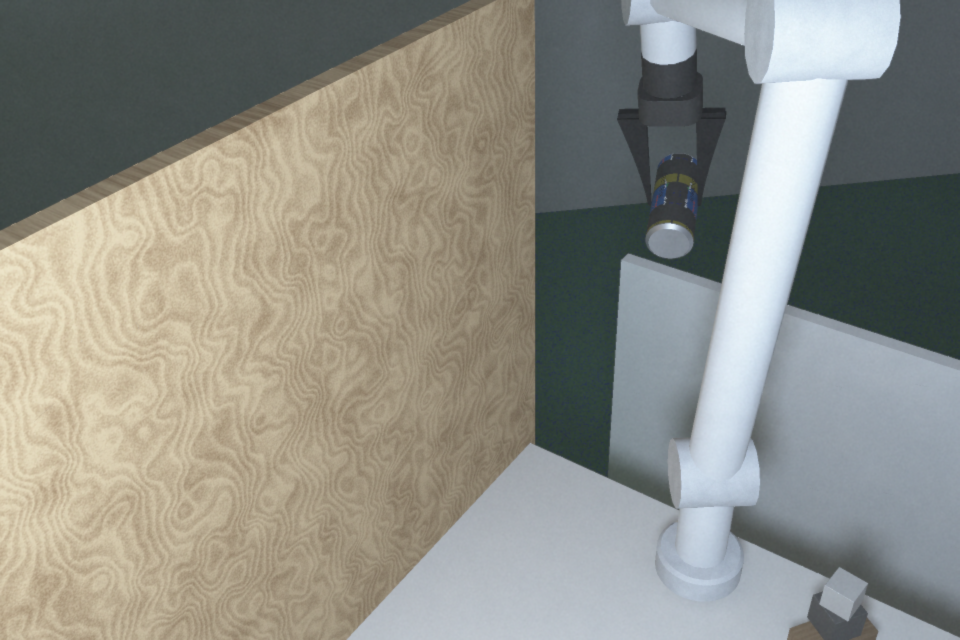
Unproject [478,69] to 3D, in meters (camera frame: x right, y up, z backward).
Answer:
(-0.001, 0.227, -0.871)

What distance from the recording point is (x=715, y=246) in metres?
3.346

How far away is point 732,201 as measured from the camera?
3593 mm

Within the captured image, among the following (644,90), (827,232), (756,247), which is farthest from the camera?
(827,232)

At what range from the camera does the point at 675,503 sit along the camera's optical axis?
3.207 feet

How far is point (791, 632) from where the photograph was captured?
3.194ft

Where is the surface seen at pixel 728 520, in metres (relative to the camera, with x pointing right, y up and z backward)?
(0.256, -0.207, -0.992)

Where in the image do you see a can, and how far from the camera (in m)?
(673, 207), 1.077 m

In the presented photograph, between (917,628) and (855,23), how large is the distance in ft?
2.237

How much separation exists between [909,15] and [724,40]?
651 mm

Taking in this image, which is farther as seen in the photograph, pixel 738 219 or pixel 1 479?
pixel 738 219

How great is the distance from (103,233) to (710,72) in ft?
9.950

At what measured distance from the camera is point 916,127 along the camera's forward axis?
3.564 m

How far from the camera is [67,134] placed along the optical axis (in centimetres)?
317.2

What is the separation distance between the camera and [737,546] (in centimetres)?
104.7

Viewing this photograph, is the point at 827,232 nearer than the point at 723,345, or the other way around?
the point at 723,345

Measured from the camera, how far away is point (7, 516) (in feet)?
1.981

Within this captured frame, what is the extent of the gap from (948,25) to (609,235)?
137.4 centimetres
